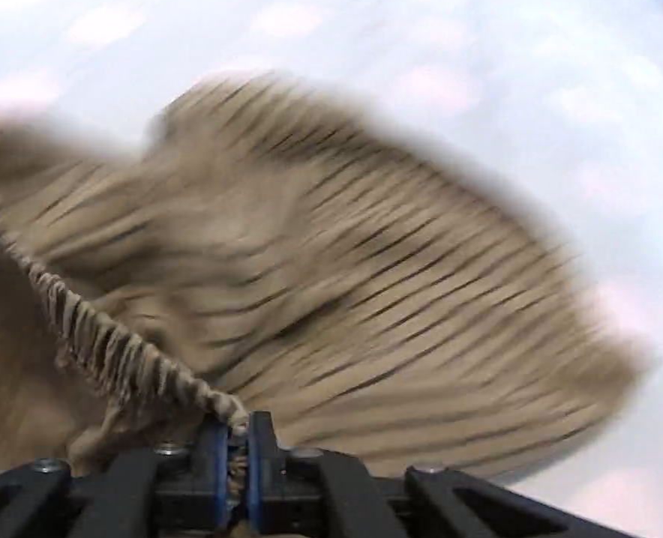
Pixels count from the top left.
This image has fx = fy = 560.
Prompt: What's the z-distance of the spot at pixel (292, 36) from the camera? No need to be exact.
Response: 21 in

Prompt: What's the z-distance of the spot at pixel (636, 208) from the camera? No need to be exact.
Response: 18 in

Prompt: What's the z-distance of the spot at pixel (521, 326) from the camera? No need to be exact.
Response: 11 in

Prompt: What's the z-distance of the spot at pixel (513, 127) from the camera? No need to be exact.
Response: 19 in

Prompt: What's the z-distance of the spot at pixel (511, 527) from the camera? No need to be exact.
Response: 3 in

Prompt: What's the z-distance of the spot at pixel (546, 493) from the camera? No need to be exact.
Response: 10 in

